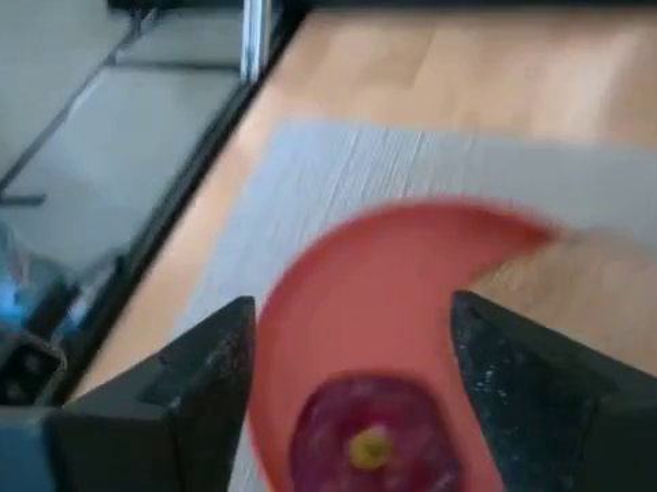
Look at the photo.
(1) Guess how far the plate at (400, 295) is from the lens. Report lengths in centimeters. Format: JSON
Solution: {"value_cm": 26.2}
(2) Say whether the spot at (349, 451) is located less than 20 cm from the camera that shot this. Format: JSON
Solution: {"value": true}
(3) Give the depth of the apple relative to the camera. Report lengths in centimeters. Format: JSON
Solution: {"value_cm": 15.9}
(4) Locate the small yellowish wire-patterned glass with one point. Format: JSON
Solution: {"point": null}
